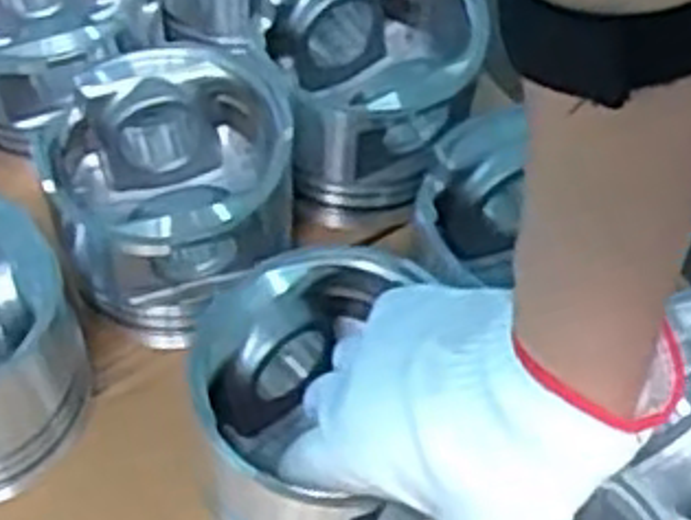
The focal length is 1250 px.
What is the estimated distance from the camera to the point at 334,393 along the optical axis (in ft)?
1.45

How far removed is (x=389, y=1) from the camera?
63.5 centimetres

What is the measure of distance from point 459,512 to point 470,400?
0.04m

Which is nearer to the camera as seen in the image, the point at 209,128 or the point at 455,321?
the point at 455,321

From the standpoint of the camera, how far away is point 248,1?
600 millimetres

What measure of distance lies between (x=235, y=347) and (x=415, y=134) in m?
0.16

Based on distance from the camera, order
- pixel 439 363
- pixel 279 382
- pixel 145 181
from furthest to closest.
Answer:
pixel 145 181 > pixel 279 382 > pixel 439 363

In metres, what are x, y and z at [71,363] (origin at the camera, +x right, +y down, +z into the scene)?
(-0.119, 0.045, 0.538)

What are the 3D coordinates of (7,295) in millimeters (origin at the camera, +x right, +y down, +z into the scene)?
(-140, 15, 511)

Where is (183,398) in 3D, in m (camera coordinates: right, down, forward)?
(-0.075, 0.064, 0.573)

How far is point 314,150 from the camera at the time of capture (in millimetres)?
576

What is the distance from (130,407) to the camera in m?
0.57

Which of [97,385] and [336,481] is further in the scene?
[97,385]

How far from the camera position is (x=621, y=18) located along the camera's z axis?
0.29m

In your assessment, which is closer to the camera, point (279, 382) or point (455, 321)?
point (455, 321)

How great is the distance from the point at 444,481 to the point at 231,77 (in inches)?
9.15

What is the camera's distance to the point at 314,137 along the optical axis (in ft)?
1.87

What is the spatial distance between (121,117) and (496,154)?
0.17m

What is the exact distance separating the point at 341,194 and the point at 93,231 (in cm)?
13.5

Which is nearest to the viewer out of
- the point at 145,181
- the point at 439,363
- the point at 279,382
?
the point at 439,363

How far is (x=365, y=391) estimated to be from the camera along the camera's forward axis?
428mm

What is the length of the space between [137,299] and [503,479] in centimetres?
20.9

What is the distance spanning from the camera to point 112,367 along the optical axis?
577 millimetres
